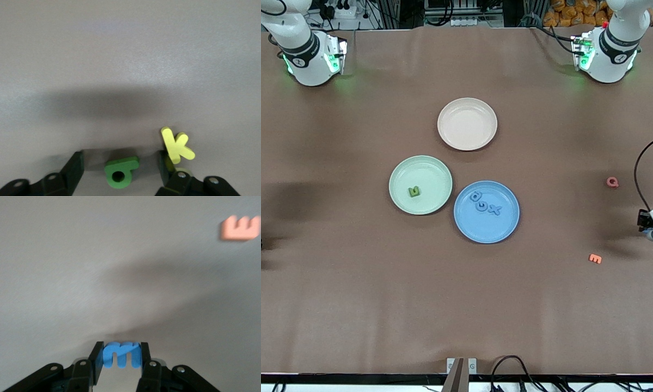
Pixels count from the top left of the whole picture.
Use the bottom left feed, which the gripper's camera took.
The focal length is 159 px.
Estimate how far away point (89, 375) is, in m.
0.102
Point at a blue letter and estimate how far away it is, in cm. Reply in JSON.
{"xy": [121, 354], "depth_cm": 15.7}
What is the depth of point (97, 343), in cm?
15.4
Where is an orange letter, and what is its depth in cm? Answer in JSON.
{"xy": [240, 228], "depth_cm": 15.6}
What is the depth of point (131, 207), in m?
0.163
